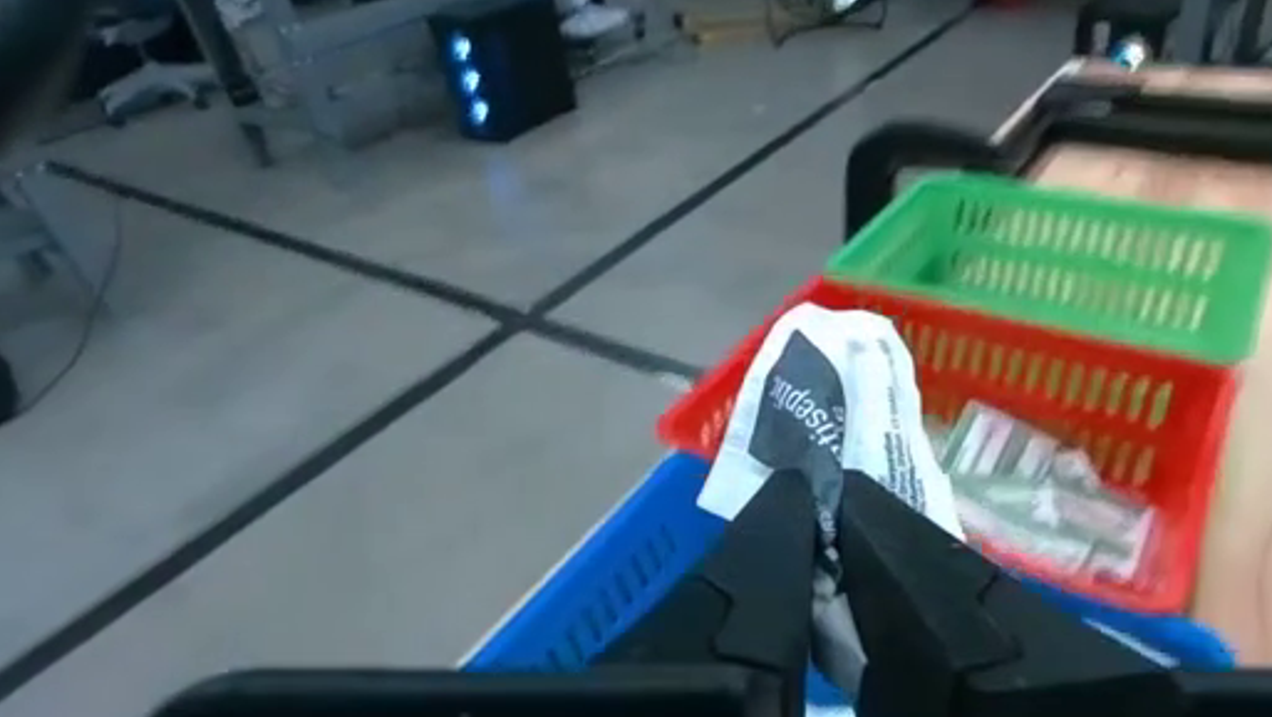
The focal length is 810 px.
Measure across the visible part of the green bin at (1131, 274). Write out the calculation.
Actual span ~ 15.6 cm
Edges: (883, 212), (1264, 296)
Apparent span = sqrt((1264 - 883)**2 + (296 - 212)**2) = 390 px
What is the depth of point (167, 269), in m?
2.67
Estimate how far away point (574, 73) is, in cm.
402.7
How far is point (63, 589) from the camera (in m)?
1.51
